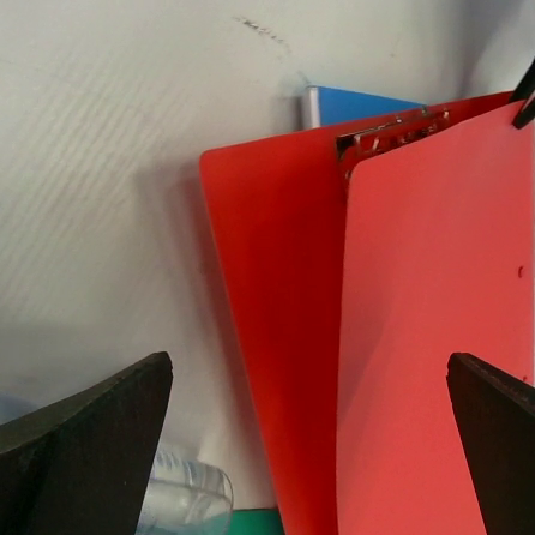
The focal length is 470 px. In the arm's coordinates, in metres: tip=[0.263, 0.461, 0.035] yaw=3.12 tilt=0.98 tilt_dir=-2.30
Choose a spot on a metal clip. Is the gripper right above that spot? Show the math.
Metal clip: at (385, 137)
Spot straight below the gripper: (217, 337)
Error right in the image: about 0.070 m
Error up in the image: about 0.080 m
Image right, in the arm's axes = (cos(yaw), sin(yaw)) = (cos(3.12), sin(3.12)) = (-1.000, 0.022)
Image up, in the arm's axes = (-sin(yaw), cos(yaw)) = (-0.022, -1.000)
Move = error right * image right + error up * image up = 0.070 * (-1.000, 0.022) + 0.080 * (-0.022, -1.000) = (-0.072, -0.078) m
Target = tip + move = (0.263, 0.461) + (-0.072, -0.078) = (0.191, 0.383) m
Distance to move = sqrt((-0.072)^2 + (-0.078)^2) = 0.106 m
Lined up (within 0.02 m)? 0.106 >= 0.02, so no
